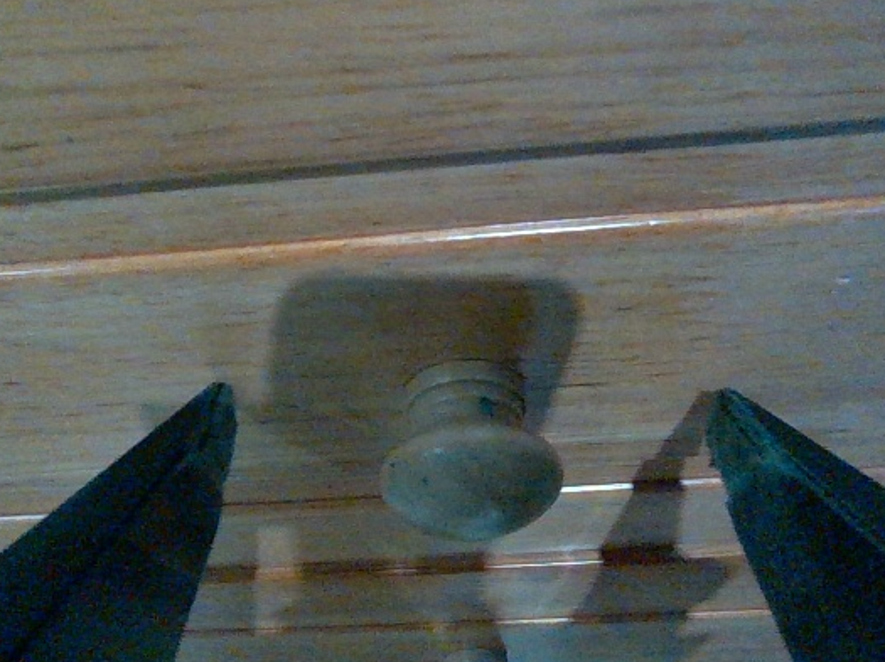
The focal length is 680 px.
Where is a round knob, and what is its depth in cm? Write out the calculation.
Pixel: (471, 479)
Edge pixels: (454, 535), (504, 367)
Size in pixels = √((504 - 454)² + (535 - 367)²) = 175 px
Actual size ≈ 2.4 cm
Depth = focal length × actual size / size in pixels = 680 × 2.4 / 175 = 9.3 cm
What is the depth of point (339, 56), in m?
0.067
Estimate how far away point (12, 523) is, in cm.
12.9
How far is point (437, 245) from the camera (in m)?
0.081
